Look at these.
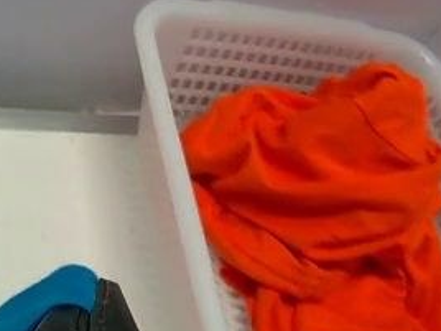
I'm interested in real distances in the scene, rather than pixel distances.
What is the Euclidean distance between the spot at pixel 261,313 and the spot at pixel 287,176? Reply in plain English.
93 millimetres or so.
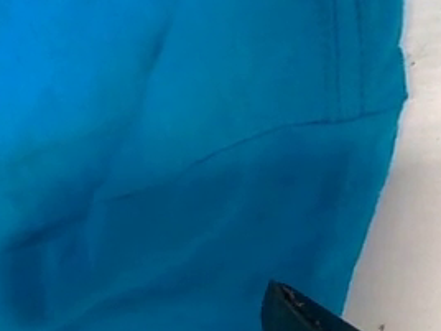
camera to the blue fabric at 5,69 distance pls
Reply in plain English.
That's 159 millimetres.
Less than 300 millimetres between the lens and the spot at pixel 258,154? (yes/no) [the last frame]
Yes.
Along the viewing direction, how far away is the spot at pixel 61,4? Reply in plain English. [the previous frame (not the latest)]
416 millimetres from the camera.
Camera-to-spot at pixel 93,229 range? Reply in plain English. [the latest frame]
Its depth is about 175 millimetres.
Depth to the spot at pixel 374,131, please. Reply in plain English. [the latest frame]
The depth is 168 millimetres.
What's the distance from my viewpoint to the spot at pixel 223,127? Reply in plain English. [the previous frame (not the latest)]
I'd estimate 470 millimetres.
